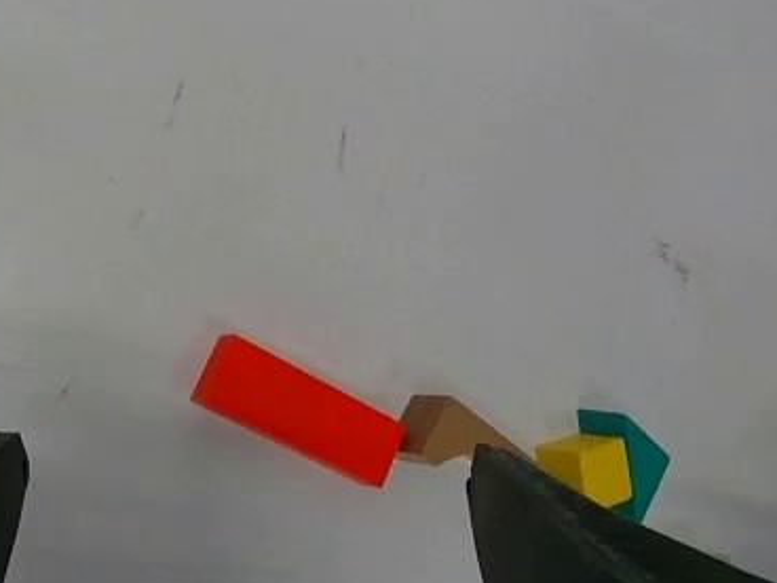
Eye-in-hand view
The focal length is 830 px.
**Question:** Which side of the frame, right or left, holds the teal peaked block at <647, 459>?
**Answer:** right

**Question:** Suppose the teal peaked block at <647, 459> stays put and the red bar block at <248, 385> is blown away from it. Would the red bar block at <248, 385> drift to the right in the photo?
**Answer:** no

